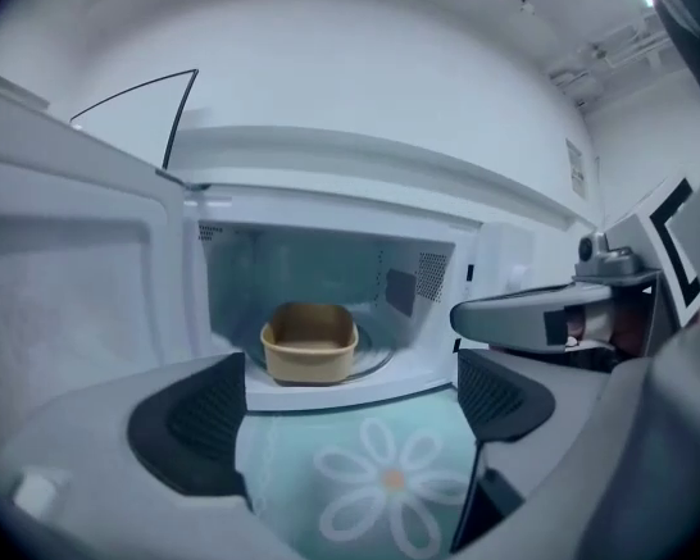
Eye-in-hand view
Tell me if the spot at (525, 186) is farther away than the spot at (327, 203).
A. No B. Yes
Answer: B
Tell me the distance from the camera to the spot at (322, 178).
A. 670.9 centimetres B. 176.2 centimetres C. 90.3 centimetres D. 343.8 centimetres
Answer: C
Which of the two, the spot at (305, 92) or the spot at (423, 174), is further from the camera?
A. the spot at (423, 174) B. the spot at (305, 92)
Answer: A
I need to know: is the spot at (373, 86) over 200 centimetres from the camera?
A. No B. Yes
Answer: A
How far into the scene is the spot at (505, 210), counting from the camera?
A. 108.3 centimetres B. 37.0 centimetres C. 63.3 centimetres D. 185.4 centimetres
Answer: A
